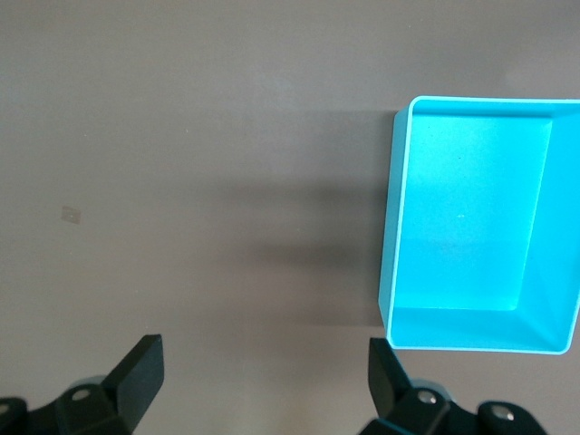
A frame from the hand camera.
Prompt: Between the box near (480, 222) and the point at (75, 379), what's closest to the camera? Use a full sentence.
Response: Looking at the box near (480, 222) and the point at (75, 379), what sits nearer the lens is the box near (480, 222).

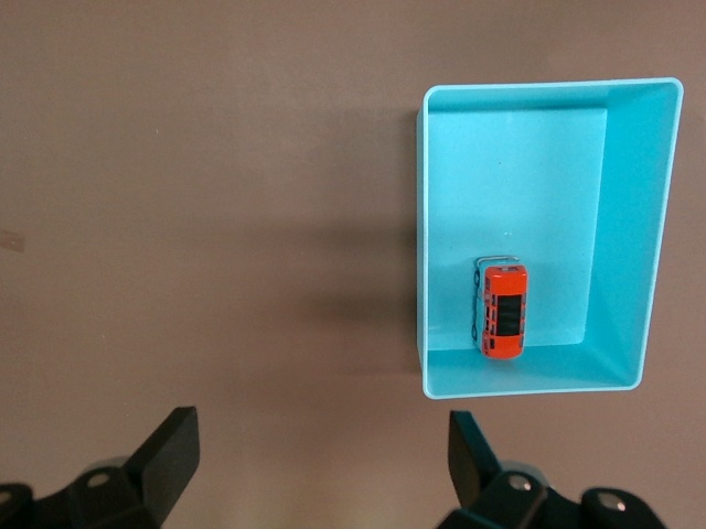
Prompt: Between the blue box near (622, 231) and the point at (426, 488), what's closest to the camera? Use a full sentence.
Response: Looking at the blue box near (622, 231) and the point at (426, 488), what sits nearer the lens is the blue box near (622, 231).

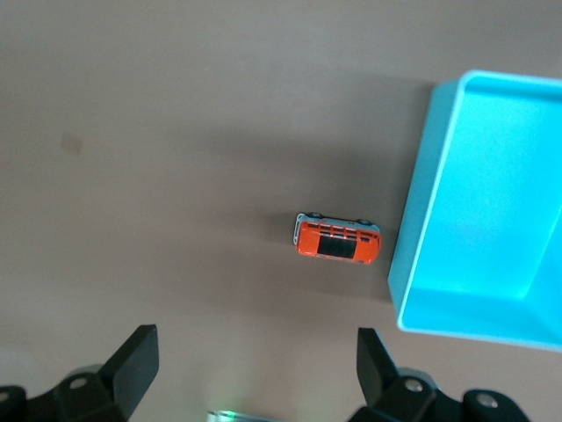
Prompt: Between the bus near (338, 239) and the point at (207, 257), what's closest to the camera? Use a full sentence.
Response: Looking at the bus near (338, 239) and the point at (207, 257), what sits nearer the lens is the bus near (338, 239).

